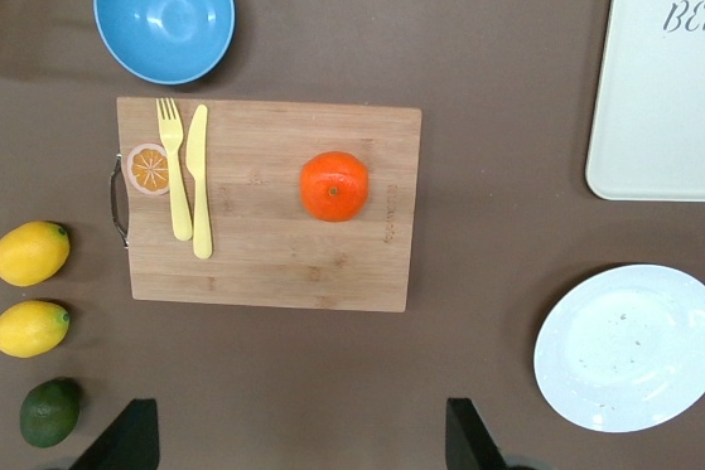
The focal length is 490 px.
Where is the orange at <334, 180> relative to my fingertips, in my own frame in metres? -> right 0.010, up 0.077, forward 0.327
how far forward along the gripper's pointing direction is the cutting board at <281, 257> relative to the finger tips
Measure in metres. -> 0.403
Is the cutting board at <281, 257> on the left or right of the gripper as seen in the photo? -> left
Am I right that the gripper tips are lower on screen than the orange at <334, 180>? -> yes
